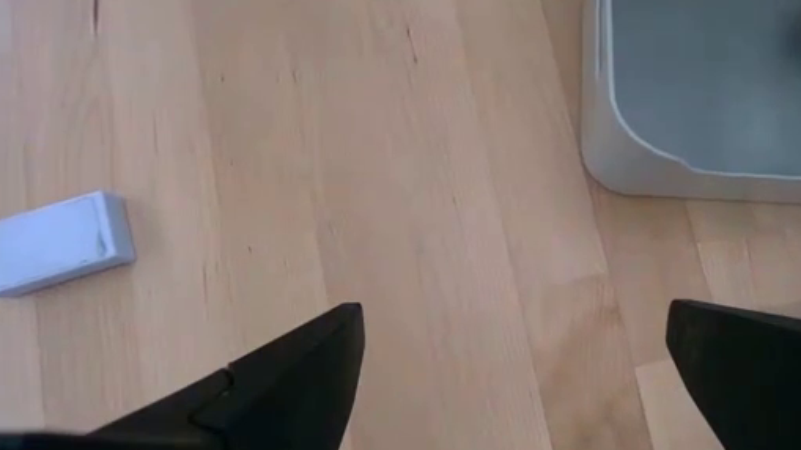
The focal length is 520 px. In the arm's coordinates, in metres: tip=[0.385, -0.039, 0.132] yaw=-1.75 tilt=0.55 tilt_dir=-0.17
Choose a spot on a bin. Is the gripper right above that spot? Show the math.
Bin: at (792, 85)
Where the gripper would land: (497, 334)
Offset right in the picture: about 0.159 m
Offset up in the picture: about 0.130 m
Picture right, in the arm's axes = (cos(yaw), sin(yaw)) = (cos(-1.75), sin(-1.75)) = (-0.178, -0.984)
Picture up, in the arm's axes = (-sin(yaw), cos(yaw)) = (0.984, -0.178)
Move = offset right * picture right + offset up * picture up = 0.159 * (-0.178, -0.984) + 0.130 * (0.984, -0.178) = (0.100, -0.180) m
Goal = tip + move = (0.385, -0.039) + (0.100, -0.180) = (0.485, -0.219) m
Distance to move = sqrt(0.100^2 + (-0.180)^2) = 0.206 m
Lined up (within 0.02 m)? 0.206 >= 0.02, so no
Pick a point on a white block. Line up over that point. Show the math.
White block: at (52, 241)
Where the gripper would land: (497, 334)
Offset right in the picture: about -0.211 m
Offset up in the picture: about 0.042 m
Picture right, in the arm's axes = (cos(yaw), sin(yaw)) = (cos(-1.75), sin(-1.75)) = (-0.178, -0.984)
Picture up, in the arm's axes = (-sin(yaw), cos(yaw)) = (0.984, -0.178)
Move = offset right * picture right + offset up * picture up = -0.211 * (-0.178, -0.984) + 0.042 * (0.984, -0.178) = (0.079, 0.200) m
Goal = tip + move = (0.385, -0.039) + (0.079, 0.200) = (0.464, 0.161) m
Distance to move = sqrt(0.079^2 + 0.200^2) = 0.215 m
Lined up before moving (within 0.02 m)? 0.215 >= 0.02, so no
